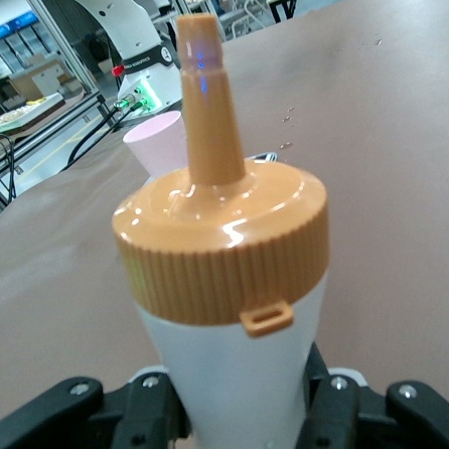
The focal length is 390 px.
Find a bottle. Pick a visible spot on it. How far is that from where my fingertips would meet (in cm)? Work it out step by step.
Where the fingertips would meet: at (257, 350), depth ≈ 16.4 cm
Bottle: at (223, 238), depth ≈ 7.2 cm
Ahead = object depth − fingertip depth = 7.2 − 16.4 = -9.2 cm
Right of the fingertips ≈ 0.0 cm
Down from the fingertips ≈ -5.4 cm
Total distance = √(ahead² + right² + down²) = √((-9.2)² + 0.0² + (-5.4)²) = 10.7 cm
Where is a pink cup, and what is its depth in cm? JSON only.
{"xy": [156, 141], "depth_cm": 45.1}
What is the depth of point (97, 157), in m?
0.900
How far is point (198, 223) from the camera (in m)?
0.075
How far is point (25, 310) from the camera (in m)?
0.472
